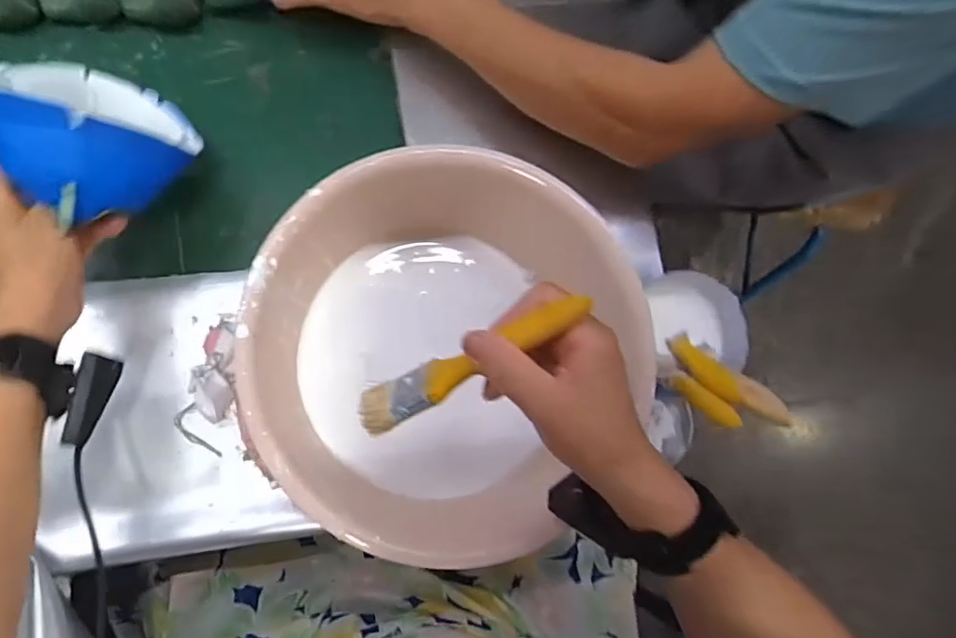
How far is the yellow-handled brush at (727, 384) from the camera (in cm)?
42.9
